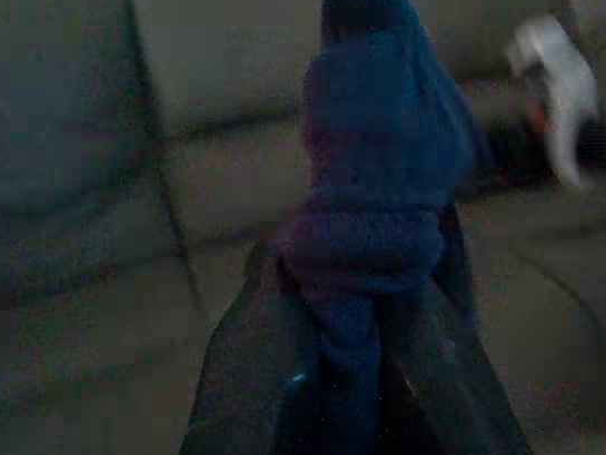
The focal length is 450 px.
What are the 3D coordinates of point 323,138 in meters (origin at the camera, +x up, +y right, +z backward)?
(0.014, 0.003, -0.070)

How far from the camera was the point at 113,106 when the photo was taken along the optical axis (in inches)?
33.28

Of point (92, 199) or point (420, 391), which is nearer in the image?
point (420, 391)

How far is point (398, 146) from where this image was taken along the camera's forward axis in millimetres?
69

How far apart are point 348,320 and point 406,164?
25 millimetres

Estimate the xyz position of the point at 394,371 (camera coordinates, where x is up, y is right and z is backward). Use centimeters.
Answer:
(-2.0, 1.3, -6.3)

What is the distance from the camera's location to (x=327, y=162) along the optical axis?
2.72 inches

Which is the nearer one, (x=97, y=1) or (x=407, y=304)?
(x=407, y=304)

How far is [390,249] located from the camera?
0.066 m

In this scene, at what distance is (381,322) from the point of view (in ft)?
0.221

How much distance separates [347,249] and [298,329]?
0.044 feet

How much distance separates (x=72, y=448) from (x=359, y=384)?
1.809 ft

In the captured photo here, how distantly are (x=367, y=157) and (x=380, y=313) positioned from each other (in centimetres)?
2.4

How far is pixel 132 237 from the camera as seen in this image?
0.859 m

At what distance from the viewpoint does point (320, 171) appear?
7.0 centimetres

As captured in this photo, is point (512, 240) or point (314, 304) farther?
point (512, 240)

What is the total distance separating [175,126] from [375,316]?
3.049 ft

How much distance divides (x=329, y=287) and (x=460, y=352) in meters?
0.021

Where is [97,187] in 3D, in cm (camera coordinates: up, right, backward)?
(7.5, -38.9, -84.0)

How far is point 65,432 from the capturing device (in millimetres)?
512

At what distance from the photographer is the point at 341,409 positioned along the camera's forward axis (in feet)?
0.218
